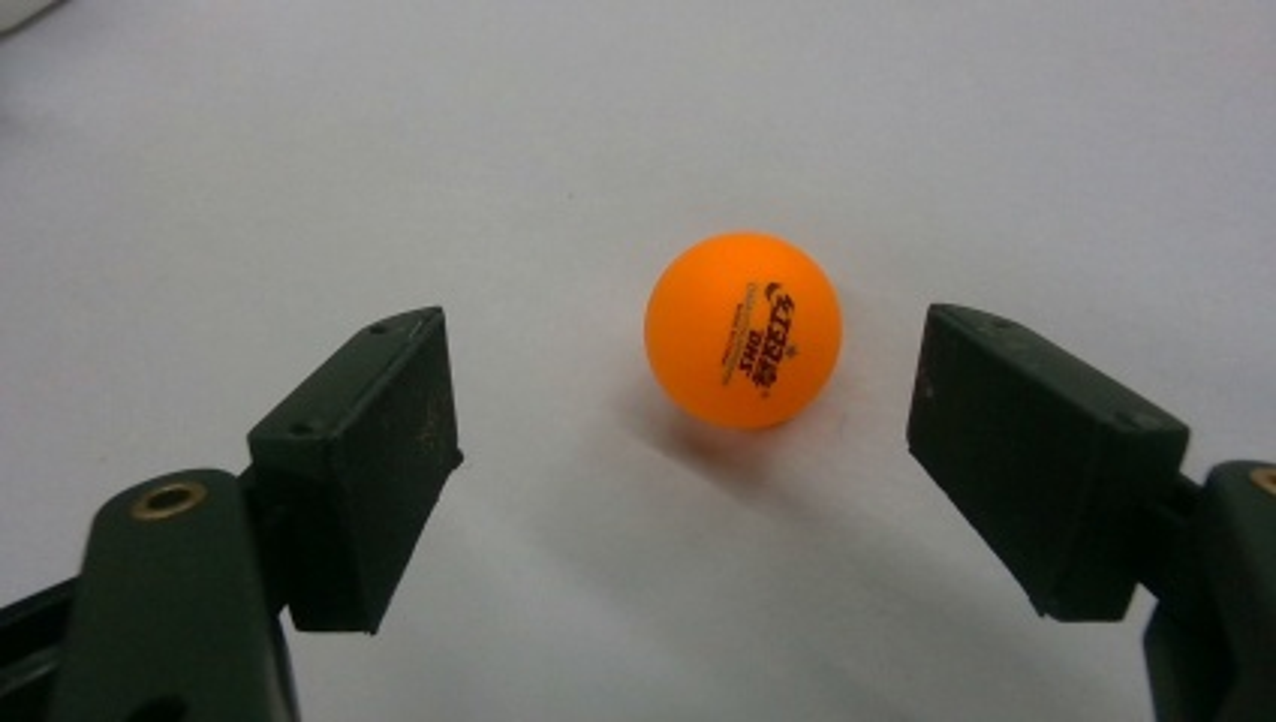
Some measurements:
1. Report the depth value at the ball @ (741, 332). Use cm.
11.6 centimeters.
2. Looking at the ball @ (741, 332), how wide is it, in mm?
37 millimeters.
